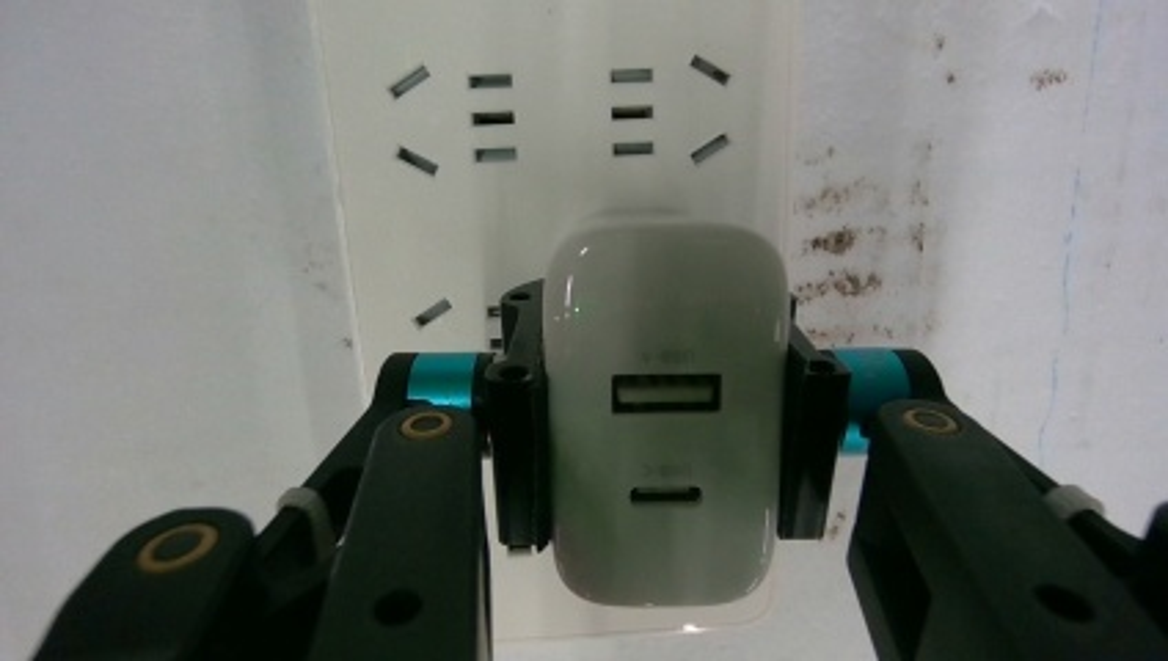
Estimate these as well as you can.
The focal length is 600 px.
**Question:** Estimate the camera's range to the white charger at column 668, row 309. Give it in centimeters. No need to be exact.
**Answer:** 8 centimeters

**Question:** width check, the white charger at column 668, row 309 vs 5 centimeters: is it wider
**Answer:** no

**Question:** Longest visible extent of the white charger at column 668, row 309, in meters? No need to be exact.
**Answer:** 0.06 meters

